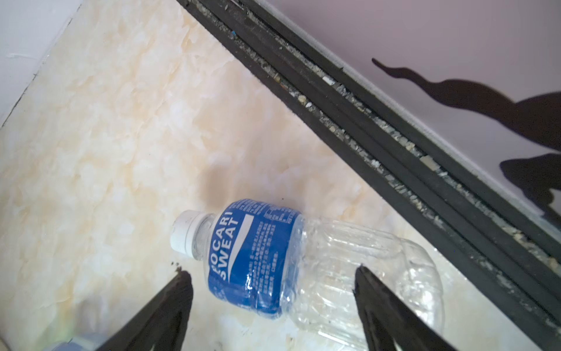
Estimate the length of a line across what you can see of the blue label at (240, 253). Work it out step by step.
Actual size ≈ 4.4 cm
Edge pixels: (209, 248), (284, 262)
Apparent size = sqrt((284 - 209)^2 + (262 - 248)^2) = 76 px
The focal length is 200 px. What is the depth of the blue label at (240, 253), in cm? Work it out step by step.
Distance from the camera = focal length * actual size / apparent size = 200 * 4.4 / 76 = 11.6 cm
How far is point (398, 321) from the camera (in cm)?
6.3
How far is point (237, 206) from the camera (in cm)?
12.3
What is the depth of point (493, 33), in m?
0.092
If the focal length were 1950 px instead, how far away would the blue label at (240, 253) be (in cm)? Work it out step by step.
Distance from the camera = focal length * actual size / apparent size = 1950 * 4.4 / 76 = 112.9 cm
